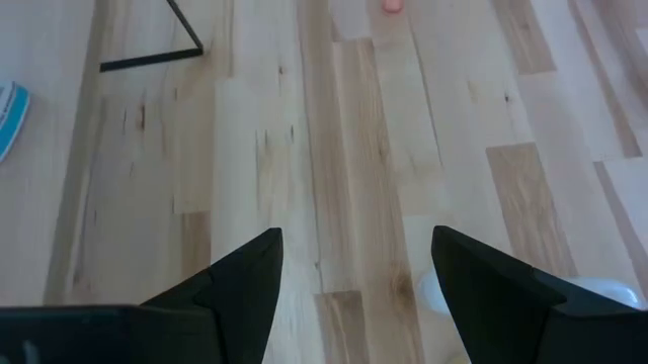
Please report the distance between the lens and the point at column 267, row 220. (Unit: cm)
Close to 30.5 cm.

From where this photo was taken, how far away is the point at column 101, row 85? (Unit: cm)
The point at column 101, row 85 sits about 37.3 cm away.

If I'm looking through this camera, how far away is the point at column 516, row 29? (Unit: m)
That's 0.350 m.

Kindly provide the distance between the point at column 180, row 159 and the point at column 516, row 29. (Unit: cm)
38.2 cm or so.

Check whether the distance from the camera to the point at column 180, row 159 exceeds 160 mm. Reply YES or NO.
YES

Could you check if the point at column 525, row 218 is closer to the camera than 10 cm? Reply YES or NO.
NO

